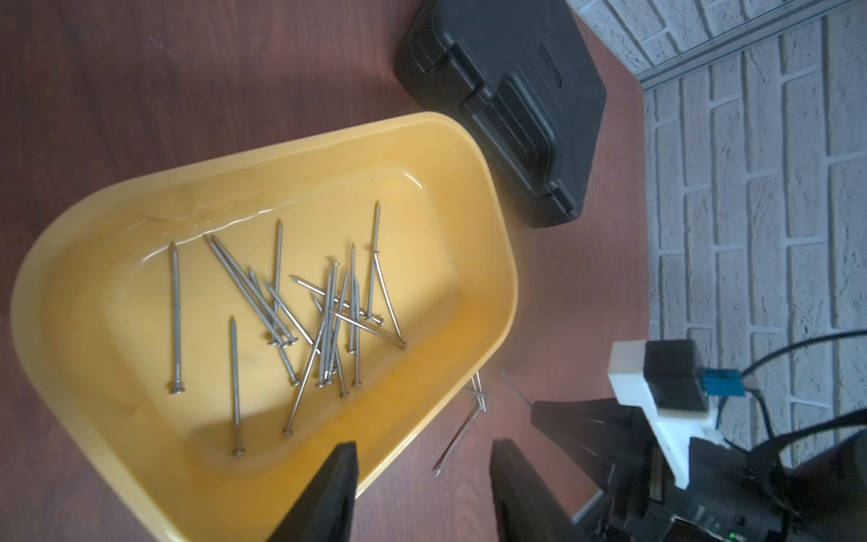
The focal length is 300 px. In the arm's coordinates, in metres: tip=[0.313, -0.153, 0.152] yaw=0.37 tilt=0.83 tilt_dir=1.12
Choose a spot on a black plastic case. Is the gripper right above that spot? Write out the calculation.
Black plastic case: at (492, 61)
Where the gripper would land: (298, 370)
Error right in the image ≈ 0.120 m
Error up in the image ≈ 0.217 m
Image right, in the arm's axes = (cos(yaw), sin(yaw)) = (cos(0.37), sin(0.37)) = (0.932, 0.362)
Image up, in the arm's axes = (-sin(yaw), cos(yaw)) = (-0.362, 0.932)
Move = error right × image right + error up × image up = 0.120 × (0.932, 0.362) + 0.217 × (-0.362, 0.932) = (0.033, 0.246) m
New position = tip + move = (0.313, -0.153) + (0.033, 0.246) = (0.346, 0.093) m
Length of the move = √(0.033² + 0.246²) = 0.248 m
Lined up (within 0.02 m)? 0.248 ≥ 0.02, so no
